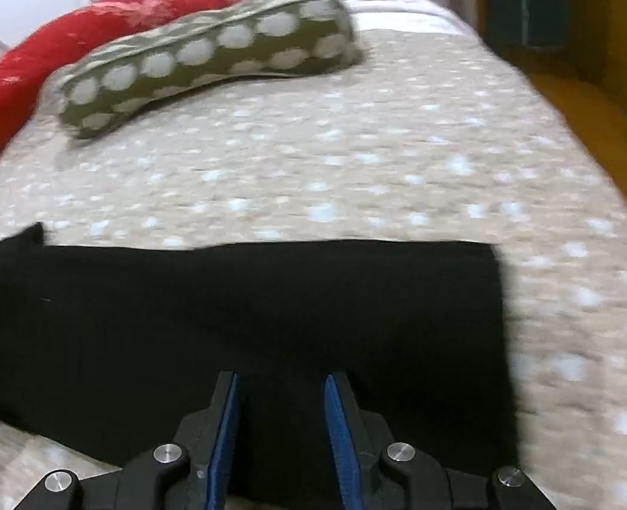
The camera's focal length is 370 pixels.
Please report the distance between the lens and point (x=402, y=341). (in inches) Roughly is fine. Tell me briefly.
The depth of point (x=402, y=341) is 5in.
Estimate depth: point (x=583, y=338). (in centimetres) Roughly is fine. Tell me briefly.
The z-distance from the camera to point (x=583, y=338) is 13cm.
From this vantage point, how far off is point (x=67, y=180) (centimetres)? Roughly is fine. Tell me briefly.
From the viewpoint of this photo, point (x=67, y=180) is 34cm away.
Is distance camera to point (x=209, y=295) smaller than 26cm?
Yep
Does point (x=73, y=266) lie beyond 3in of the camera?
Yep
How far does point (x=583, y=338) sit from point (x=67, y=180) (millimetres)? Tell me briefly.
The vector from point (x=67, y=180) to point (x=583, y=338) has a length of 466mm.
